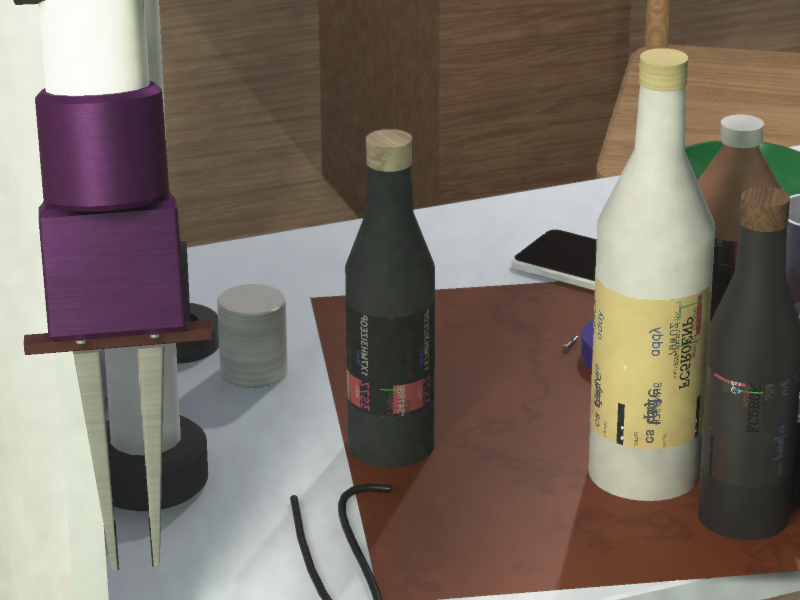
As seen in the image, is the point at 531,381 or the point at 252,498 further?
the point at 531,381

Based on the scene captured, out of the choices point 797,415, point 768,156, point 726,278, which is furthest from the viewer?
point 768,156

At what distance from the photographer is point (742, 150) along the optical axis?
1737 millimetres

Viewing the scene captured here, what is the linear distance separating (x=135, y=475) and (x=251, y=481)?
0.09 m

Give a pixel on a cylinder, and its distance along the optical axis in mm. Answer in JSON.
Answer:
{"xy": [252, 335], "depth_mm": 1771}

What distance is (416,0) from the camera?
3328mm

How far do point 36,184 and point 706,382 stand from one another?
0.50 metres

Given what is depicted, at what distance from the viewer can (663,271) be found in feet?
5.16

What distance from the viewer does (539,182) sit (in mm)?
3425

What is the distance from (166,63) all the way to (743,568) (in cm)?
283.8

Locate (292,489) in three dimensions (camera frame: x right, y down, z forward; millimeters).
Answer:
(-72, 127, 1666)

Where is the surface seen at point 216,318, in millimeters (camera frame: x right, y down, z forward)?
(-137, 14, 1848)

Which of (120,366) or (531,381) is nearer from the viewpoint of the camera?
(120,366)

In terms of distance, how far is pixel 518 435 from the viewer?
5.672 feet

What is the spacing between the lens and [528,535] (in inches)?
63.52

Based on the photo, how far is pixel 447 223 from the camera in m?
2.04

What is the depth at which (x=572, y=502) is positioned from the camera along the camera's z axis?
5.412 feet

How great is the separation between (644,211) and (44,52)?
549 mm
